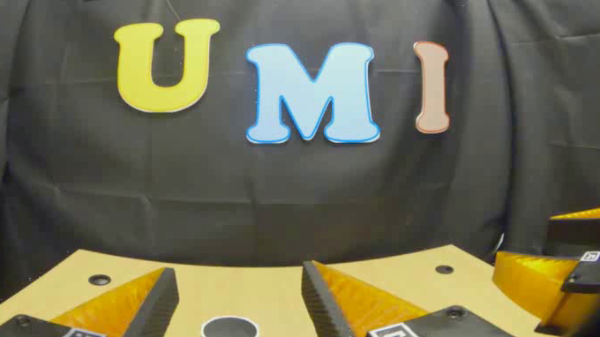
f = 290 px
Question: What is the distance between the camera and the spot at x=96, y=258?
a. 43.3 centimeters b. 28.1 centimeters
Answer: a.

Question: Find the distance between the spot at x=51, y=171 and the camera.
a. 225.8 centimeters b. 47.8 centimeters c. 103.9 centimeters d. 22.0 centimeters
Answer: b.

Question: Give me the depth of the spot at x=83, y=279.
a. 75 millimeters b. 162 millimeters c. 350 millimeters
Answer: c.

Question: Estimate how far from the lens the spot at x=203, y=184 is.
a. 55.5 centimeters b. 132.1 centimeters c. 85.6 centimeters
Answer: a.

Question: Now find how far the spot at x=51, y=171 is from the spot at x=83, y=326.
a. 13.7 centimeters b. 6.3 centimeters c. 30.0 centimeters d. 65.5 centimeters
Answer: d.

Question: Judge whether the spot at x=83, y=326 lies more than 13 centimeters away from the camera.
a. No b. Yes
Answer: a.

